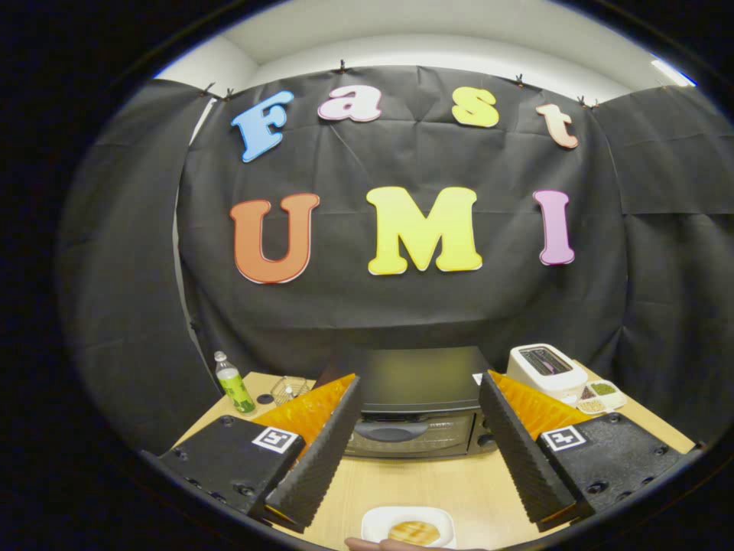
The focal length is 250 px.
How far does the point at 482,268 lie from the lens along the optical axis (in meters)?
0.690

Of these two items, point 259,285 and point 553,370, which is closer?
point 553,370

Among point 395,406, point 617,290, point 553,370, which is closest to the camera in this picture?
point 395,406

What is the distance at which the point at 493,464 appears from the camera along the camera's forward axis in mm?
283

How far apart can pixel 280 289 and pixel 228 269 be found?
211mm

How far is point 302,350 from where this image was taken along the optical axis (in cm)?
72.8

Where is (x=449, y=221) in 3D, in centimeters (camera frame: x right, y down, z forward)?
(24.7, -19.2, 71.9)

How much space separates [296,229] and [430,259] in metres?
0.418

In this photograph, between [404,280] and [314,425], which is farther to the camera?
[404,280]

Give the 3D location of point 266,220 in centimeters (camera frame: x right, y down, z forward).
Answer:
(-33.3, -20.3, 74.9)

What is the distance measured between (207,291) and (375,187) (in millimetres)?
693

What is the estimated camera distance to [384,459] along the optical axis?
1.148 ft

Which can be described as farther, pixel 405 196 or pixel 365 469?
pixel 405 196

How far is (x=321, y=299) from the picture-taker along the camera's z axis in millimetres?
725

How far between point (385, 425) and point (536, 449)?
0.301 m

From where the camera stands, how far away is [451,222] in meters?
0.718

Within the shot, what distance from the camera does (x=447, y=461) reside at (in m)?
0.325

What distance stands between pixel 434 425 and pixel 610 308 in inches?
36.81

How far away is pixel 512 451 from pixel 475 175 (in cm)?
86.6

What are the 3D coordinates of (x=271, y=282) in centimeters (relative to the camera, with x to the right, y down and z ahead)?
(-29.6, 2.2, 73.6)

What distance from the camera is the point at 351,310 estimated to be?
0.716 m

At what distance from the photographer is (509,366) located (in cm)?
47.5

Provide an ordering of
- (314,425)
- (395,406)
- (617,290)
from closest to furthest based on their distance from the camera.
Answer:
(314,425)
(395,406)
(617,290)
